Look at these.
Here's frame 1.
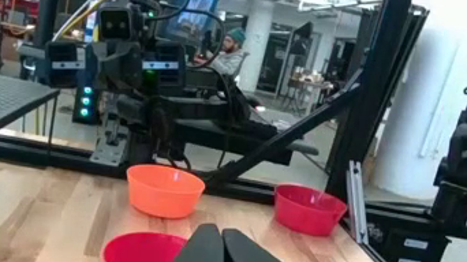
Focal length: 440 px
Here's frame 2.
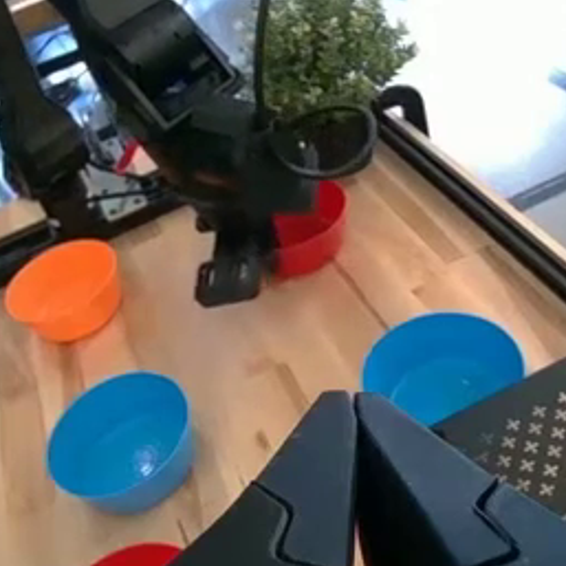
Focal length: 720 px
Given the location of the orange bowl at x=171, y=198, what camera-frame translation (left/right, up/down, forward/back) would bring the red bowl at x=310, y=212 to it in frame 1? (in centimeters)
20.5 cm to the left / 2.5 cm up / 6.4 cm back
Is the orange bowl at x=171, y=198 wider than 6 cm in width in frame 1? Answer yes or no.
Yes
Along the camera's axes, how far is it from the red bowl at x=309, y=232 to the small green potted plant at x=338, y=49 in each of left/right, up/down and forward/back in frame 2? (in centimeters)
2.6 cm to the right / 16.5 cm up / 5.1 cm back
